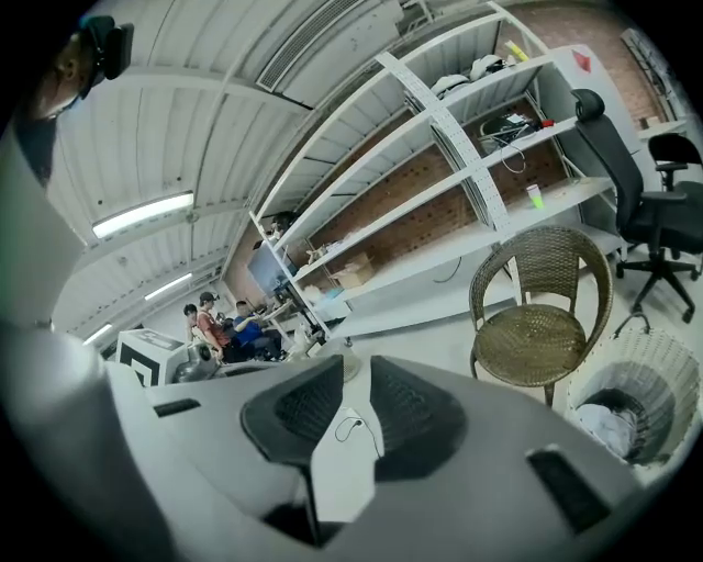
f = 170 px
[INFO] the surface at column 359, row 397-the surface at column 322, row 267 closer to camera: the surface at column 359, row 397
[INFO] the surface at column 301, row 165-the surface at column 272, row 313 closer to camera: the surface at column 301, row 165
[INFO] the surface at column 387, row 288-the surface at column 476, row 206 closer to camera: the surface at column 476, row 206
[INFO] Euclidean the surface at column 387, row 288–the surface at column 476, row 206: 1.34 metres
